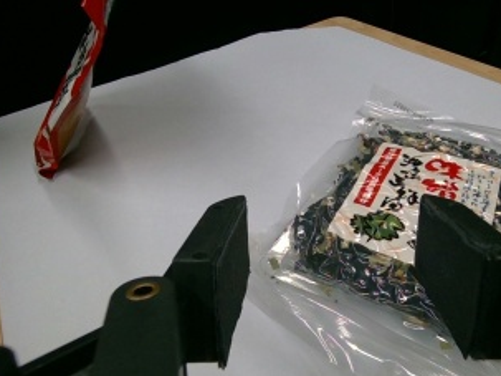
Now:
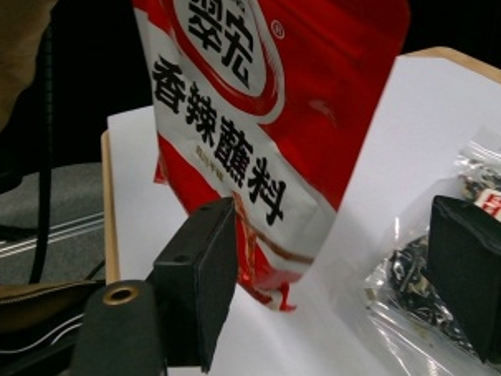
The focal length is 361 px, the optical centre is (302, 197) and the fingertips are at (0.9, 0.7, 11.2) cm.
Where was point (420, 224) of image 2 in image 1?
[322, 186]
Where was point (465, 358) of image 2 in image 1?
[371, 306]
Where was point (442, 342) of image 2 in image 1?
[348, 295]
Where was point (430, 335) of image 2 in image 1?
[336, 291]
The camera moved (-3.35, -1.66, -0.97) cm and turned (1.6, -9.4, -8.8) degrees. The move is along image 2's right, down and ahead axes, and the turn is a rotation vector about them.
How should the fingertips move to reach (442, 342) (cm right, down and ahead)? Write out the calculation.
Match in image 1: (348, 295)
Lens distortion: small
Corrected for the turn = (348, 295) rotated by (-1.6, 9.4, 8.8) degrees = (393, 320)
Disparity in x = 393 - 442 = -49 px
Pixels from centre = 393 - 302 = 91 px
Depth = (focal length · move right - pixels from centre · move ahead) / disparity = (361 · (-3.35) - 91 · (-0.97)) / (-49) = (-1209.35 - (-88.27)) / (-49) = -1121.08 / (-49) = 22.9 cm
Right of the camera ≈ 9.0 cm
Down from the camera ≈ 9.3 cm
From the fingertips = (right, down, depth) - fingertips = (9.0, 9.3, 22.9) - (0.9, 0.7, 11.2) = (8.1, 8.6, 11.7) cm
Between the fingers? no
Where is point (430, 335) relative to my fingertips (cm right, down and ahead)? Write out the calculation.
Match in image 1: (336, 291)
Lens distortion: small
Corrected for the turn = (336, 291) rotated by (-1.6, 9.4, 8.8) degrees = (381, 313)
Disparity in x = 381 - 430 = -49 px
Pixels from centre = 381 - 302 = 79 px
Depth = (focal length · move right - pixels from centre · move ahead) / disparity = (361 · (-3.35) - 79 · (-0.97)) / (-49) = (-1209.35 - (-76.63)) / (-49) = -1132.72 / (-49) = 23.1 cm
Right of the camera = (x - centre x) · depth / focal length = (430 - 302) · 23.1 / 361 = 8.2 cm
Down from the camera = (y - centre y) · depth / focal length = (335 - 197) · 23.1 / 361 = 8.8 cm
From the fingertips = (right, down, depth) - fingertips = (8.2, 8.8, 23.1) - (0.9, 0.7, 11.2) = (7.3, 8.1, 11.9) cm
Between the fingers? no
